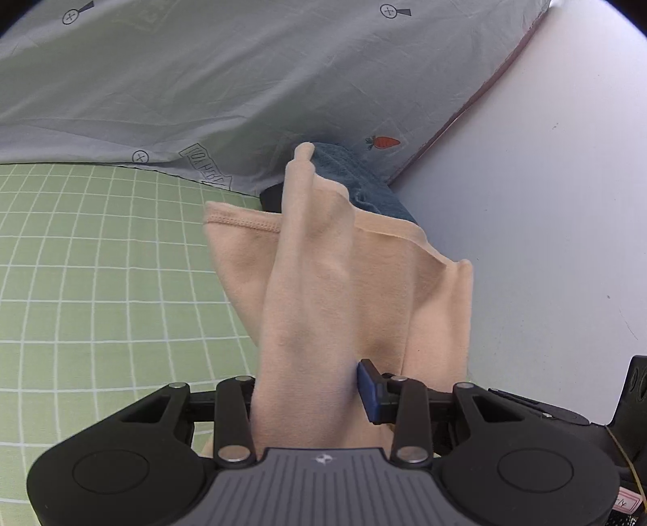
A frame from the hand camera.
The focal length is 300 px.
From where the camera is, is point column 242, row 144 the more distant one compared to point column 175, row 301? Yes
How far away does point column 572, row 217 sit from the point where this was shot? Give it in mm. It's roughly 353 mm from the lens.
How far are point column 572, row 217 and point column 242, row 144 from each other? Give it in mm. ~561 mm
